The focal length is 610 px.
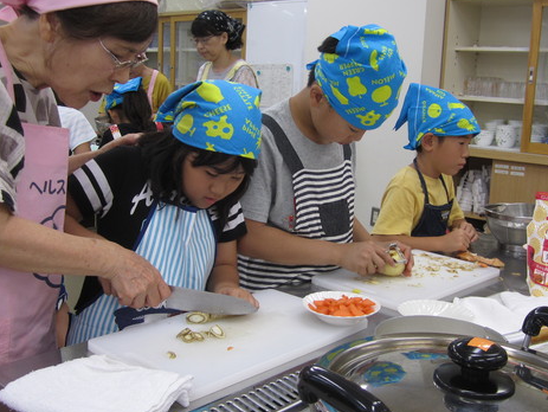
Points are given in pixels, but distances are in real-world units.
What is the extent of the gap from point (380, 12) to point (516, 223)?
2503 millimetres

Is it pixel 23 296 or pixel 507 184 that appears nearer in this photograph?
pixel 23 296

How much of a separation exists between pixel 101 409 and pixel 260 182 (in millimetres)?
841

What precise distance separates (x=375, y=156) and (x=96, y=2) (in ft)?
11.0

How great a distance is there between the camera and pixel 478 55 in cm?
441

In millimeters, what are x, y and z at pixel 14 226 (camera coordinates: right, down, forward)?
(-417, 33, 995)

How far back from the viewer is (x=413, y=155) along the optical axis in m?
4.00

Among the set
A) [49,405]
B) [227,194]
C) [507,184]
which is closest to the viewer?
[49,405]

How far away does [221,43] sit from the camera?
366cm

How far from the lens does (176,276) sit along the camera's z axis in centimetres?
139

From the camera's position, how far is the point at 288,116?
5.49ft

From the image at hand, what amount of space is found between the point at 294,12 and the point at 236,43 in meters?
1.24

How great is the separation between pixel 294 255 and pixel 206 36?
2366mm

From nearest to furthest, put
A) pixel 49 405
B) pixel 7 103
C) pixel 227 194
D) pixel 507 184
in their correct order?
1. pixel 49 405
2. pixel 7 103
3. pixel 227 194
4. pixel 507 184

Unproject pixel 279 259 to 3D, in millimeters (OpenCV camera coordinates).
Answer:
(16, 140, 1588)

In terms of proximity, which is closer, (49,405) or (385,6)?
(49,405)

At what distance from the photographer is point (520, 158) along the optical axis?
3900mm

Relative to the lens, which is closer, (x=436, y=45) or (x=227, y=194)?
(x=227, y=194)

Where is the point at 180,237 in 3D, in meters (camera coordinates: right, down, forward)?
(-0.21, 0.07, 1.40)

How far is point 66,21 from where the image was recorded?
105 centimetres

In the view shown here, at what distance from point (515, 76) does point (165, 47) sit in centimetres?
360

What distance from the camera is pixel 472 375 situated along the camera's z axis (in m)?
0.65

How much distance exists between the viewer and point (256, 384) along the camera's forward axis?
1010mm
